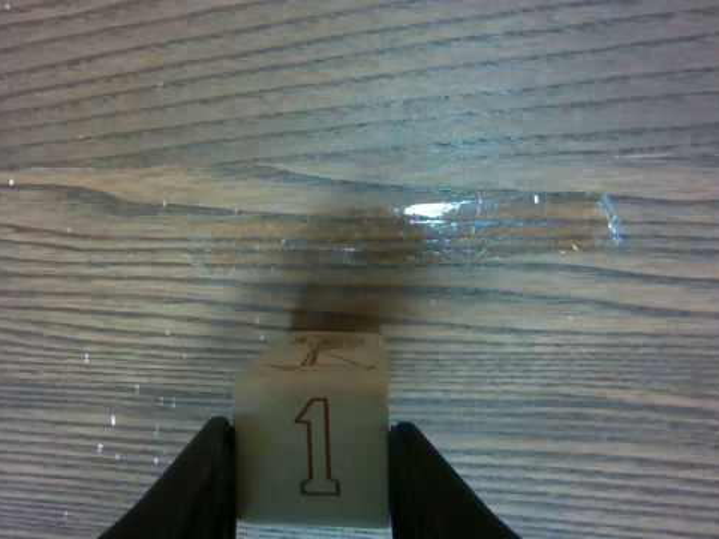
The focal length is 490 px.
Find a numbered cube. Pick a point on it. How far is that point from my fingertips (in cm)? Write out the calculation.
Where the fingertips would meet: at (325, 446), depth: about 9.5 cm
Numbered cube: at (312, 390), depth: about 8.6 cm
Forward = object depth - fingertip depth = 8.6 - 9.5 = -0.9 cm
Right of the fingertips: about -0.2 cm
Down from the fingertips: about -1.3 cm
Straight-line distance = sqrt(forward^2 + right^2 + down^2) = sqrt((-0.9)^2 + (-0.2)^2 + (-1.3)^2) = 1.6 cm
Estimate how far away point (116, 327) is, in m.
0.16
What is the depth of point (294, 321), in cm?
15.4
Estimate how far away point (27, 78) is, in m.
0.16
